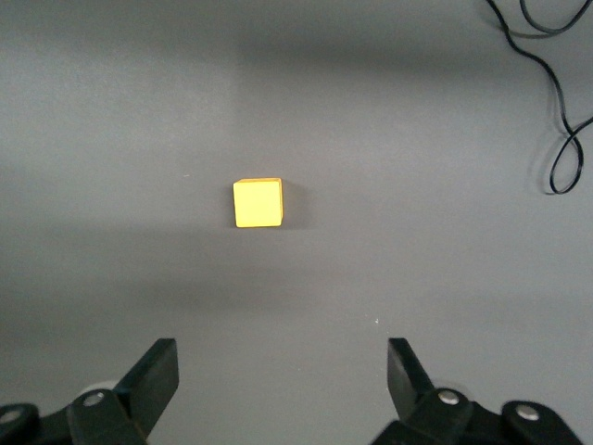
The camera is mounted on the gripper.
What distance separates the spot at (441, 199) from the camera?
448 mm

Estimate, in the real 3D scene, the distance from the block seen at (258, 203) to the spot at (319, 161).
97 mm

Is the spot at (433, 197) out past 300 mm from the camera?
Yes

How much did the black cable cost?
I can't tell the cable's price from a photo.

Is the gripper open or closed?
The gripper is open, with its two fingers spread apart.

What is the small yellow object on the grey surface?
A yellow block.

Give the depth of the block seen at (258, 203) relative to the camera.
397 mm

